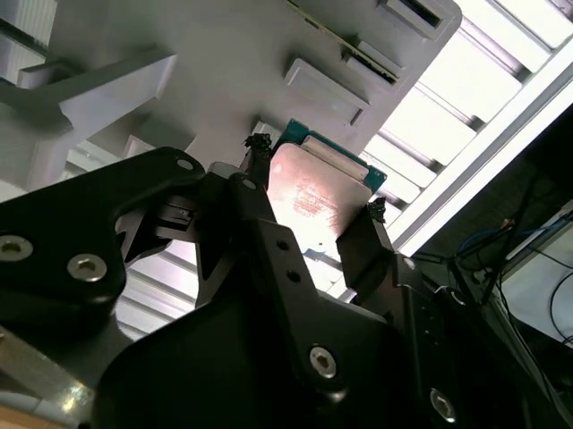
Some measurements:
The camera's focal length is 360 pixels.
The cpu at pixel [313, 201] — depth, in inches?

Roughly 5.6 in.

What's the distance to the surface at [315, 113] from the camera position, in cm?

I'd estimate 24.3 cm.

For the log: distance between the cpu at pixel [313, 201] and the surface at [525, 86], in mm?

Around 193 mm.

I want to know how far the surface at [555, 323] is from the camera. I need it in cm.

131.2 cm from the camera.

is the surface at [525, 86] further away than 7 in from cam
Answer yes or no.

Yes.

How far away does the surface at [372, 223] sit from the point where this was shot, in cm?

13.7 cm or so.

